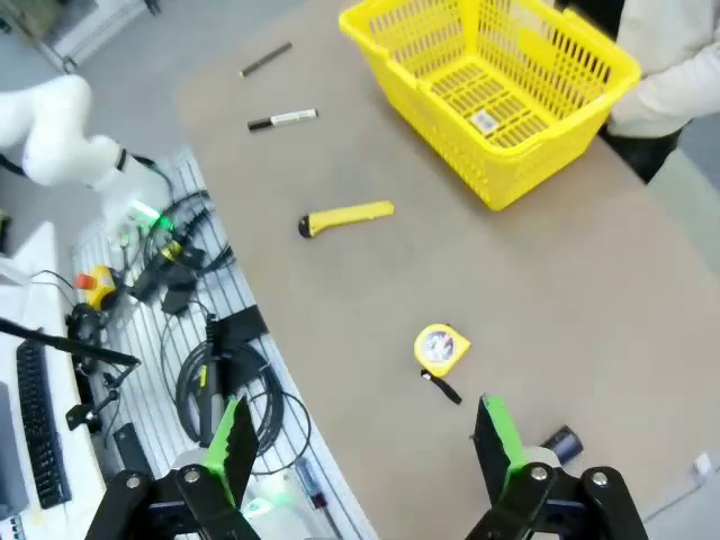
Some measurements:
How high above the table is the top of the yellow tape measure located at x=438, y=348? 2.2 centimetres
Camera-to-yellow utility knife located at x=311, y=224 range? 60.0 centimetres
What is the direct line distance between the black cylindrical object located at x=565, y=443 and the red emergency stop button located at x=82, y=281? 95.3 centimetres
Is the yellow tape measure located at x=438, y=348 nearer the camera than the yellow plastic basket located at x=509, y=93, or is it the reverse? the yellow tape measure
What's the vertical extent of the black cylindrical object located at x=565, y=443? 5.4 centimetres
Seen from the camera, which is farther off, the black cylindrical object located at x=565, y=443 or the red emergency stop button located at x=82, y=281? the red emergency stop button
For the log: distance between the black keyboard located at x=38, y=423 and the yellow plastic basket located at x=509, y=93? 120.2 centimetres
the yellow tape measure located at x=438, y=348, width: 5.9 centimetres
